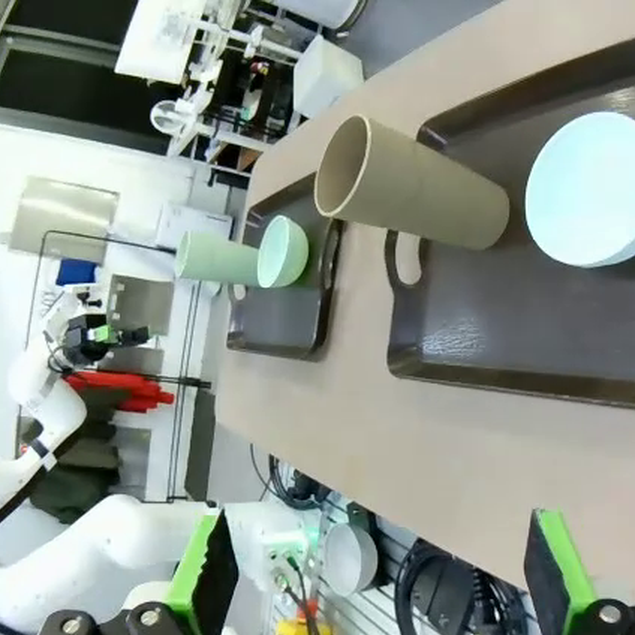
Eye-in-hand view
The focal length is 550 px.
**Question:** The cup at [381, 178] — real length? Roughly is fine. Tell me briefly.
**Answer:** Maybe 17 cm.

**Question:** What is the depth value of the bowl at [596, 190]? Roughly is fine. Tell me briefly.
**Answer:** Roughly 34 cm.

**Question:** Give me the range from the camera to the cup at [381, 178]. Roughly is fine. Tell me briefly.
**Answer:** I'd say 39 cm.

